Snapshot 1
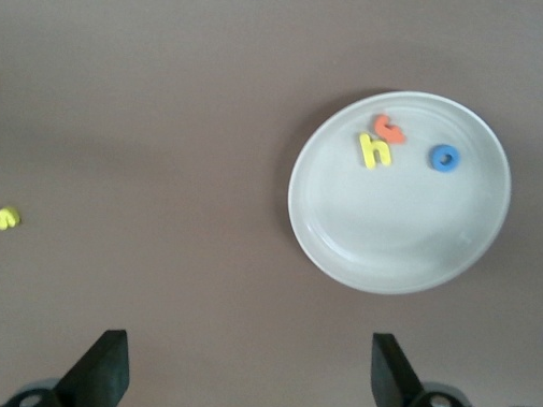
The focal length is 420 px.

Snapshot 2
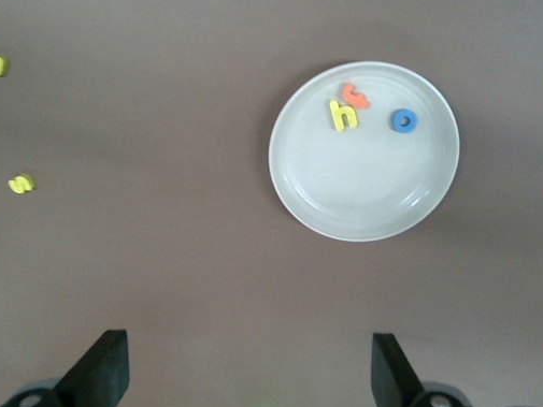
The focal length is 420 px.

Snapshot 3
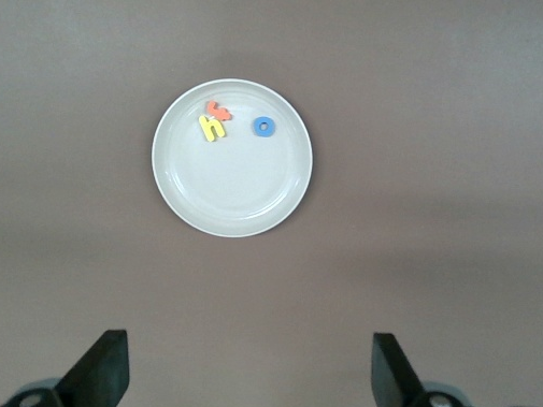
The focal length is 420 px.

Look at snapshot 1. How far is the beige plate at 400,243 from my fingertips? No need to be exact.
28 cm.
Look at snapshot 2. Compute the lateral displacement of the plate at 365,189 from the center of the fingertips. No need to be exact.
Right: 11 cm.
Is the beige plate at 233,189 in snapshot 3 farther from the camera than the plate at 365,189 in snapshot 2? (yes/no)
Yes.
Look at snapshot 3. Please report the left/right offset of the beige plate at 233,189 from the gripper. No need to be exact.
Left: 5 cm.
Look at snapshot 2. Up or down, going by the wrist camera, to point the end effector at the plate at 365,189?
Up.
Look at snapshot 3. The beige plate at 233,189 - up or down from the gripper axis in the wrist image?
Up.
